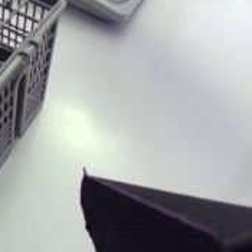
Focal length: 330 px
Query: Give me the range from the camera to the spot at (147, 174). Answer in cm. Format: JSON
Result: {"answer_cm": 30.1}
Query: I want to know how far the spot at (95, 81) is from the camera. Answer in cm. Format: JSON
Result: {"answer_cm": 34.3}
Query: Looking at this photo, what's the depth of the spot at (146, 108)? Answer in cm. Format: JSON
Result: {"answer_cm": 34.4}
Query: What's the front-to-back distance from the spot at (108, 170) to the spot at (121, 71), relative to the camera? Answer in cm. Format: JSON
Result: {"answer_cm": 7.3}
Query: Could you tell me how far apart the spot at (73, 25) and the spot at (121, 71) really are? Answer in cm. Format: JSON
Result: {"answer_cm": 8.7}
Query: Which is further into the scene, the spot at (222, 55) or the spot at (73, 25)? Format: JSON
Result: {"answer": "spot at (222, 55)"}
Query: how far away is the spot at (222, 55) from the spot at (146, 108)
Answer in cm. Format: JSON
Result: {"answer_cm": 17.3}
